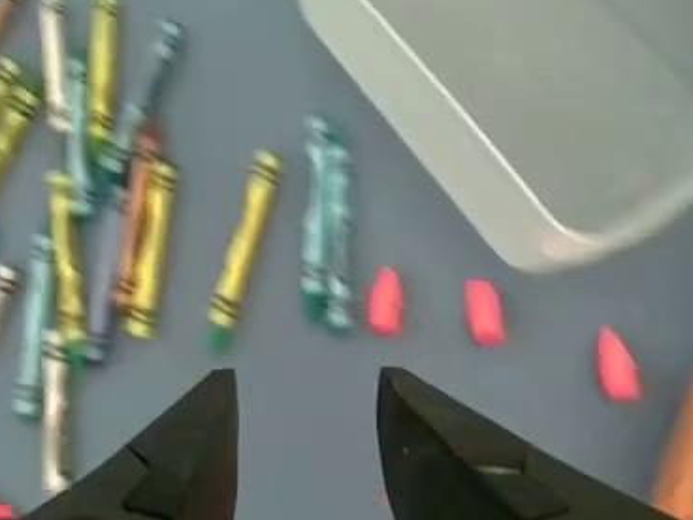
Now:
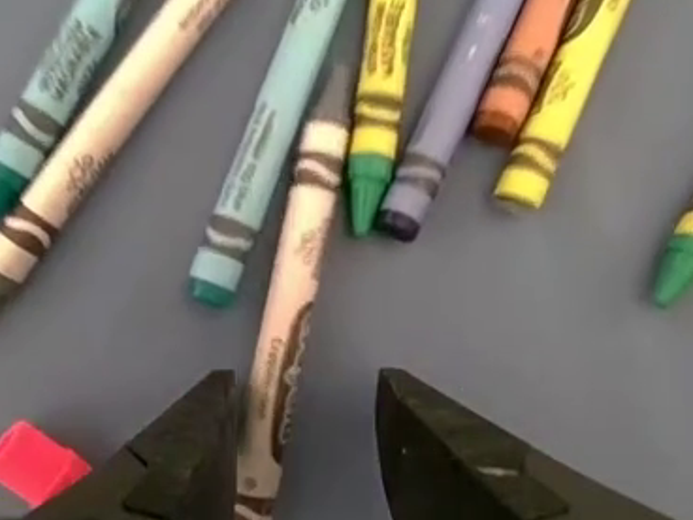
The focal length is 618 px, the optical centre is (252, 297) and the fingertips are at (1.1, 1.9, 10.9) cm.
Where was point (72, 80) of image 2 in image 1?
out of view
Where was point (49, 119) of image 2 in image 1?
out of view
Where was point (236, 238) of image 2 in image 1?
[28, 391]
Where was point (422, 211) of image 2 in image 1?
[97, 355]
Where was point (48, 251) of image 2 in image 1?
out of view
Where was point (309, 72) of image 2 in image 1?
[39, 314]
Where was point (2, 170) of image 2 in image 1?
out of view
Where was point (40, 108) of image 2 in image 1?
out of view
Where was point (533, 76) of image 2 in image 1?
[126, 283]
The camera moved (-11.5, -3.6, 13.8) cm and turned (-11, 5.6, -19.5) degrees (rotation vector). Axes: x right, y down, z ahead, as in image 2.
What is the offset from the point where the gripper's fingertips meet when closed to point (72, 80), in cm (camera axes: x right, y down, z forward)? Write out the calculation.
Match in image 1: out of view, so can't triangulate
Estimated depth: about 10.7 cm
Right of the camera = (x - centre x) * depth / focal length = (72 - 252) * 10.7 / 618 = -3.1 cm
Down from the camera = (y - centre y) * depth / focal length = (80 - 297) * 10.7 / 618 = -3.8 cm
Offset = (right, down, depth) - fingertips = (-3.1, -3.8, 10.7) - (1.1, 1.9, 10.9) = (-4.2, -5.7, -0.2) cm
Would closing now pinch that exact spot? no
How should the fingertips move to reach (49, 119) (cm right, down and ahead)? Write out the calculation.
Match in image 1: out of view, so can't triangulate
Estimated depth: about 10.6 cm
Right of the camera = (x - centre x) * depth / focal length = (49 - 252) * 10.6 / 618 = -3.5 cm
Down from the camera = (y - centre y) * depth / focal length = (119 - 297) * 10.6 / 618 = -3.1 cm
Offset = (right, down, depth) - fingertips = (-3.5, -3.1, 10.6) - (1.1, 1.9, 10.9) = (-4.6, -5.0, -0.3) cm
Would closing now pinch that exact spot? no
